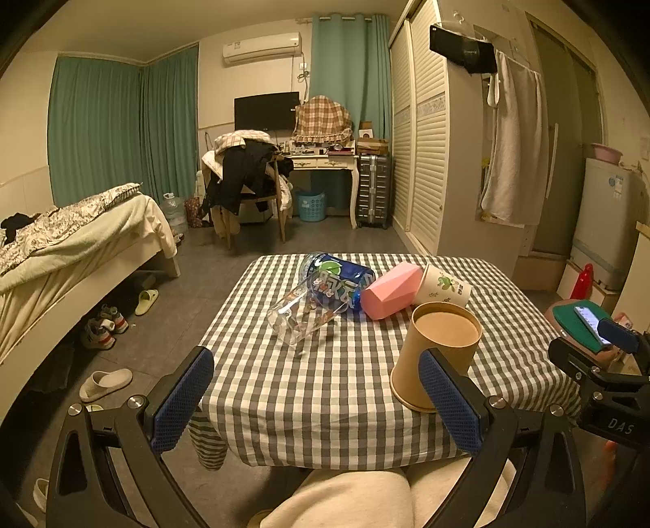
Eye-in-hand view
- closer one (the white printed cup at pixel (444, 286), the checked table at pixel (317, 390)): the checked table
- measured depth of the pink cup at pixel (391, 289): 33.6 centimetres
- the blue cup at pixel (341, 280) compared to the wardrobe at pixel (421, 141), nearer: the blue cup
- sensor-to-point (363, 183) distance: 215.8 centimetres
